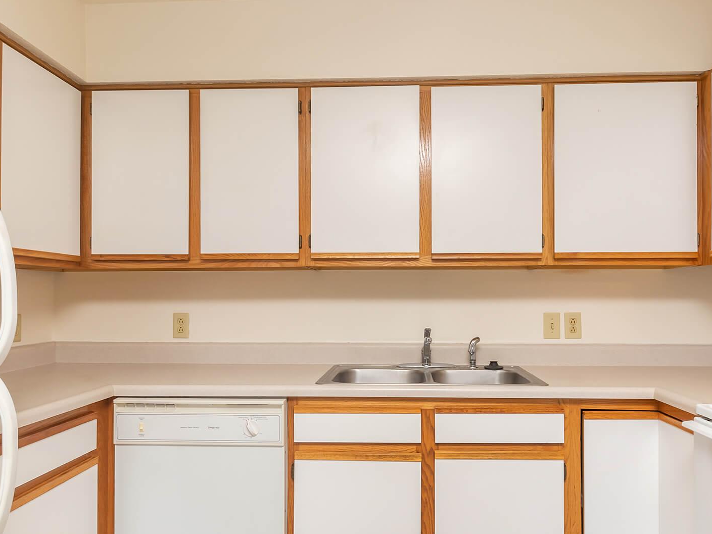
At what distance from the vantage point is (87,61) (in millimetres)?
2413

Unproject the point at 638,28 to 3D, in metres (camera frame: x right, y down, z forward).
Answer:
(1.13, -0.95, 2.25)

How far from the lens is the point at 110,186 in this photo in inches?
93.0

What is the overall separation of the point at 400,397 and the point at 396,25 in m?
1.47

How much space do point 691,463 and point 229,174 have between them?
1.93m

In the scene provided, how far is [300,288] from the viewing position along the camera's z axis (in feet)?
8.42

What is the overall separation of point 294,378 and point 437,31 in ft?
4.88

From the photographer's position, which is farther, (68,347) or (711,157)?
(68,347)

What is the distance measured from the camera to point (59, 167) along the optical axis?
7.29 ft

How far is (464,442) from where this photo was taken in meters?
1.93

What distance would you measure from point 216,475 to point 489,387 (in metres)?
1.00

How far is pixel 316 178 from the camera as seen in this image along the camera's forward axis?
228 cm

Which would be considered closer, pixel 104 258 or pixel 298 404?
pixel 298 404

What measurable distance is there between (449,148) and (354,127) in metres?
0.39

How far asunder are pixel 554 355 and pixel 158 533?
172 cm

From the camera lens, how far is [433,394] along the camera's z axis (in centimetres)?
195

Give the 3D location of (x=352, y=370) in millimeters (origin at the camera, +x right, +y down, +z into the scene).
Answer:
(-10, 451, 2435)

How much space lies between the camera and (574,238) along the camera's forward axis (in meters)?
2.19

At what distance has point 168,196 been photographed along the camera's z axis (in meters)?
2.34

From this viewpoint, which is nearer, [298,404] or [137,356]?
[298,404]

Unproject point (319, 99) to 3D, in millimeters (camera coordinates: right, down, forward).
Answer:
(-141, -665, 2297)
